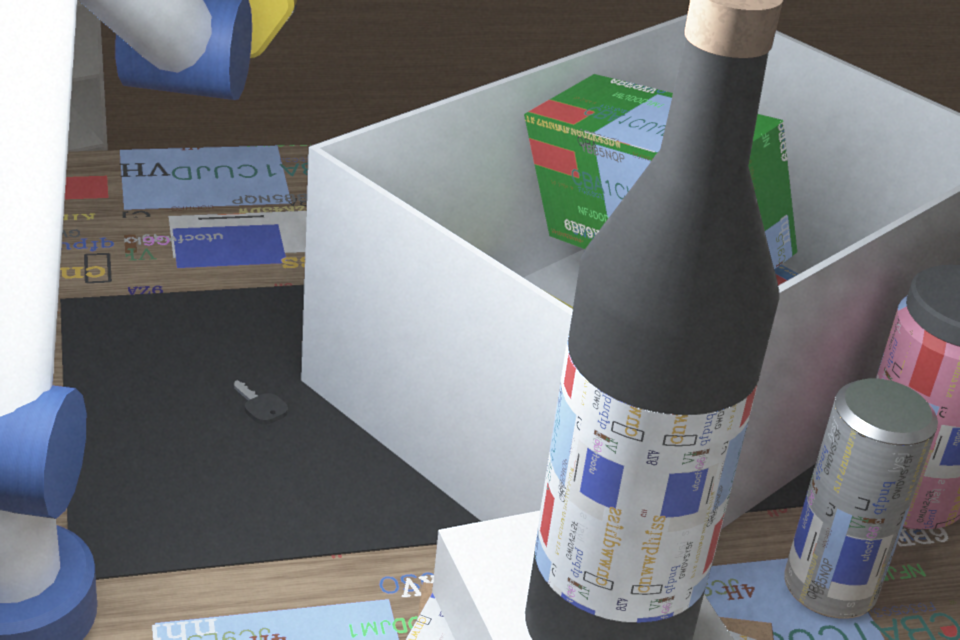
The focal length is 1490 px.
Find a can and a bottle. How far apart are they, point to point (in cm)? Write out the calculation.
Can: pixel (859, 496), depth ≈ 77.4 cm
Bottle: pixel (662, 359), depth ≈ 53.9 cm
Gap in the image plane ≈ 15.2 cm
Depth gap = 77.4 - 53.9 = 23.5 cm
Total distance = sqrt(gap in the image plane^2 + depth gap^2) = sqrt(15.2^2 + 23.5^2) = 28.0 cm
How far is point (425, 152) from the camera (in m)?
0.927
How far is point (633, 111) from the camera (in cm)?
94.2
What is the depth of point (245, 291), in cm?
103.0
